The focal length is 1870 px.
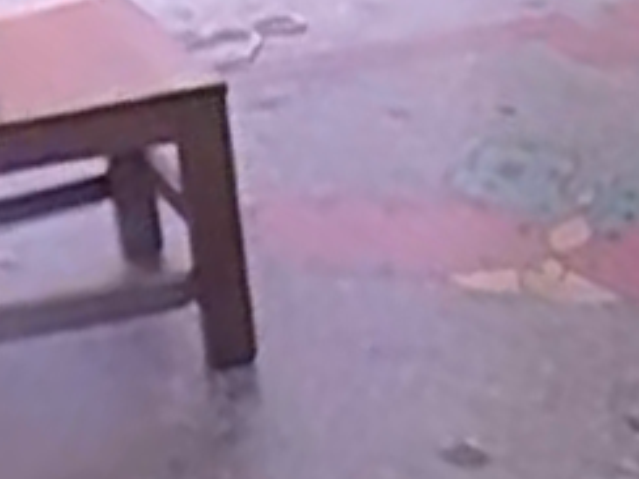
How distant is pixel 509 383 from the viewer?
1.56m

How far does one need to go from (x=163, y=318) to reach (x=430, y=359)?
230 mm

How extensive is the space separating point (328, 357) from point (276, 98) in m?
0.55

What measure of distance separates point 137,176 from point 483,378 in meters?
0.39

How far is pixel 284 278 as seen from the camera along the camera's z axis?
1.73 metres

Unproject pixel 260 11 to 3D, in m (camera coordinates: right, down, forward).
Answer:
(-0.078, -0.304, 2.484)

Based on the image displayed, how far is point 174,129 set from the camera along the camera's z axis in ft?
4.87

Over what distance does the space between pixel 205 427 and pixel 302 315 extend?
0.21 meters

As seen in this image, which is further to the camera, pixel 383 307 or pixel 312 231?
pixel 312 231

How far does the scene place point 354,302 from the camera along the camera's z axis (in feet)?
5.61

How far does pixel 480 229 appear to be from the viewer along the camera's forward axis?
6.173ft

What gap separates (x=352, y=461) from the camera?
4.783ft

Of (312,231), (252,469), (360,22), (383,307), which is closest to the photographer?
(252,469)

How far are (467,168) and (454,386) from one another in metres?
0.51

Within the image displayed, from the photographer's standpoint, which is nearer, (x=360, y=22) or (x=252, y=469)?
(x=252, y=469)

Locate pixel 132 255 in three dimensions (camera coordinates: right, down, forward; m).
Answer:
(-0.174, 0.015, 1.737)

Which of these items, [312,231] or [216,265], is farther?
[312,231]

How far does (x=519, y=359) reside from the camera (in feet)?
5.26

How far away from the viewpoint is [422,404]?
1553mm

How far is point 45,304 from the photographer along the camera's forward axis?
162.4cm

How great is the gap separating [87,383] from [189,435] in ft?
0.38

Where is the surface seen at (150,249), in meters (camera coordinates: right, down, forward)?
(-0.157, 0.010, 1.730)

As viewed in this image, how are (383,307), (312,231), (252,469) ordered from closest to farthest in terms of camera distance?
(252,469) < (383,307) < (312,231)
